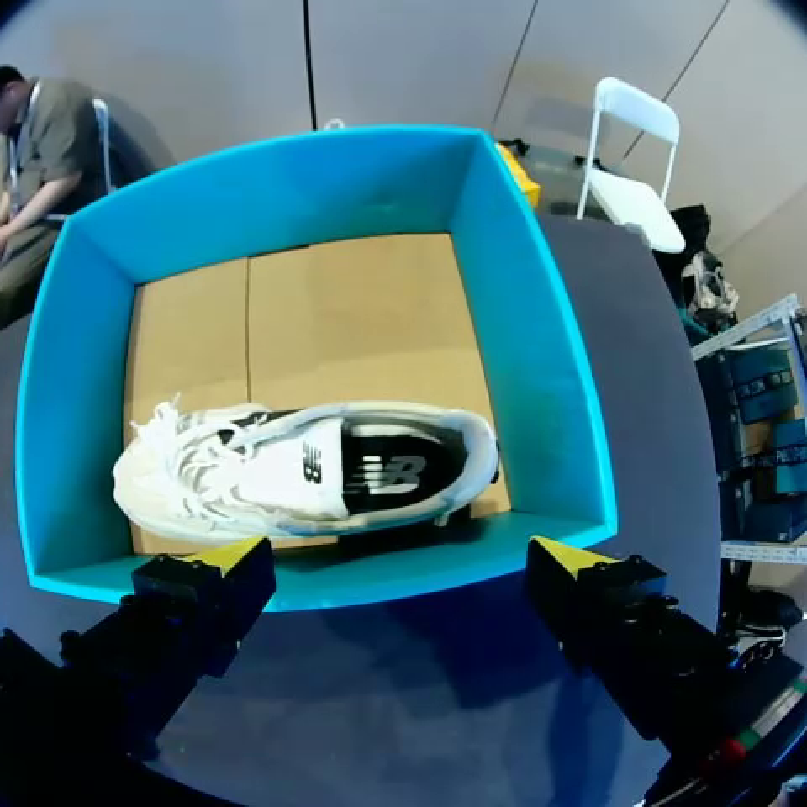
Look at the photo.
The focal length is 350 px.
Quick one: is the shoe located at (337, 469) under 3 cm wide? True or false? False.
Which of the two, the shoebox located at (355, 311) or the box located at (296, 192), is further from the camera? That's the shoebox.
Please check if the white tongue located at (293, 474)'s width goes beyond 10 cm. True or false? False.
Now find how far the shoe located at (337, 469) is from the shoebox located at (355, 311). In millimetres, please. Around 183 mm, point to point.
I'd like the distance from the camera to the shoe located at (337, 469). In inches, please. I'd estimate 6.9 in.
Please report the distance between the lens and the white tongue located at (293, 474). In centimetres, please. The depth is 18.1 cm.
